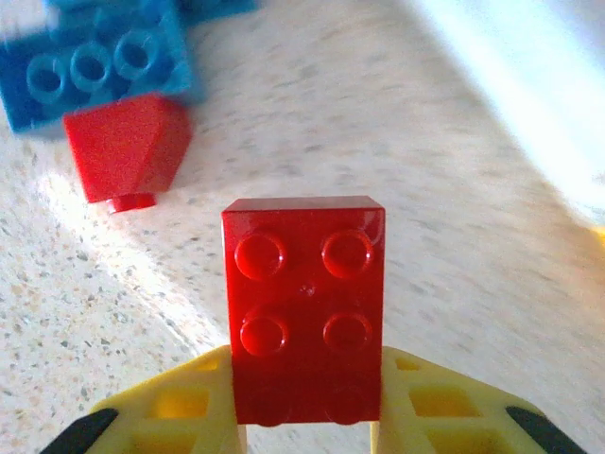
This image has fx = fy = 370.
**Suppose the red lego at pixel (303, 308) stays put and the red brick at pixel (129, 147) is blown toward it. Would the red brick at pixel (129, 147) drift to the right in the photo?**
yes

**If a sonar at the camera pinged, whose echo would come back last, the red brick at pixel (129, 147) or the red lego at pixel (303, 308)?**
the red brick

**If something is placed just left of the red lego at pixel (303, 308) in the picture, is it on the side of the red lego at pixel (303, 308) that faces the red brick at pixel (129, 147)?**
yes

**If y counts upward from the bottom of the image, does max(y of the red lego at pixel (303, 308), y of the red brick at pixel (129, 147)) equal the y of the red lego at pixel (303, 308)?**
no

